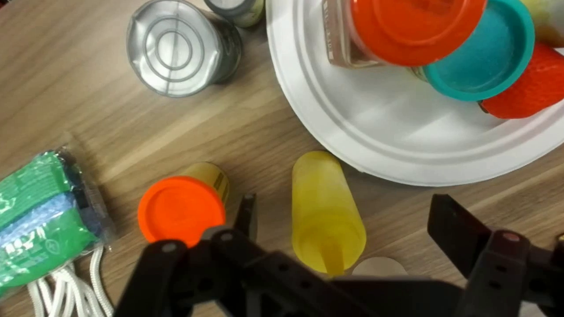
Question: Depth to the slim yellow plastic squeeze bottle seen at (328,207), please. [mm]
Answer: 151

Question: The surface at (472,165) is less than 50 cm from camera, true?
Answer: Yes

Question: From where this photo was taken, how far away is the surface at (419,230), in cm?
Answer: 24.6

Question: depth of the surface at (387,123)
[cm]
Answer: 21.8

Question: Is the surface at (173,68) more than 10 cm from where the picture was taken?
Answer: Yes

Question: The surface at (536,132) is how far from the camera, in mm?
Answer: 202

